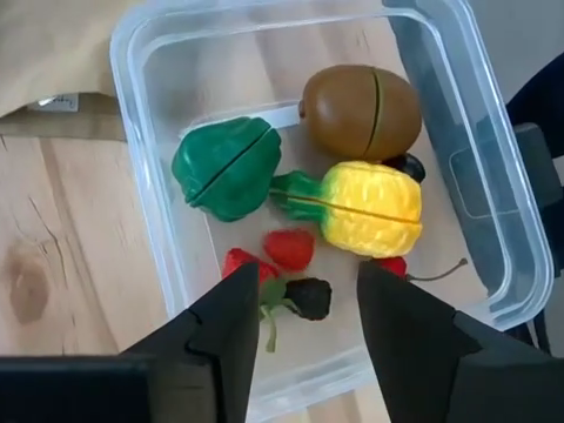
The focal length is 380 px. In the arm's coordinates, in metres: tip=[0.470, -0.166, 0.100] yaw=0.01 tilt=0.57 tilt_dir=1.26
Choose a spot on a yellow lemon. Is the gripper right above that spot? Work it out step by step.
Yellow lemon: at (374, 210)
Where the gripper would land: (268, 284)
Gap right in the picture ≈ 0.047 m
Gap up in the picture ≈ 0.036 m
Picture right, in the arm's axes = (cos(yaw), sin(yaw)) = (cos(0.01), sin(0.01)) = (1.000, 0.010)
Picture up, in the arm's axes = (-sin(yaw), cos(yaw)) = (-0.010, 1.000)
Move = gap right × picture right + gap up × picture up = 0.047 × (1.000, 0.010) + 0.036 × (-0.010, 1.000) = (0.047, 0.036) m
Target = tip + move = (0.470, -0.166) + (0.047, 0.036) = (0.517, -0.130) m
Distance to move = √(0.047² + 0.036²) = 0.059 m
Lined up (within 0.02 m)? 0.059 ≥ 0.02, so no
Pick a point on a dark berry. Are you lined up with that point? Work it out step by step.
Dark berry: at (311, 297)
Where the gripper would land: (268, 284)
Gap right in the picture ≈ 0.024 m
Gap up in the picture ≈ -0.006 m
Picture right, in the arm's axes = (cos(yaw), sin(yaw)) = (cos(0.01), sin(0.01)) = (1.000, 0.010)
Picture up, in the arm's axes = (-sin(yaw), cos(yaw)) = (-0.010, 1.000)
Move = gap right × picture right + gap up × picture up = 0.024 × (1.000, 0.010) + (-0.006) × (-0.010, 1.000) = (0.024, -0.006) m
Target = tip + move = (0.470, -0.166) + (0.024, -0.006) = (0.494, -0.172) m
Distance to move = √(0.024² + (-0.006)²) = 0.025 m
Lined up (within 0.02 m)? 0.025 ≥ 0.02, so no
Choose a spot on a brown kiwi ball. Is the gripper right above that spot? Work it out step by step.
Brown kiwi ball: at (360, 112)
Where the gripper would land: (268, 284)
Gap right in the picture ≈ 0.043 m
Gap up in the picture ≈ 0.086 m
Picture right, in the arm's axes = (cos(yaw), sin(yaw)) = (cos(0.01), sin(0.01)) = (1.000, 0.010)
Picture up, in the arm's axes = (-sin(yaw), cos(yaw)) = (-0.010, 1.000)
Move = gap right × picture right + gap up × picture up = 0.043 × (1.000, 0.010) + 0.086 × (-0.010, 1.000) = (0.042, 0.086) m
Target = tip + move = (0.470, -0.166) + (0.042, 0.086) = (0.512, -0.080) m
Distance to move = √(0.042² + 0.086²) = 0.096 m
Lined up (within 0.02 m)? 0.096 ≥ 0.02, so no
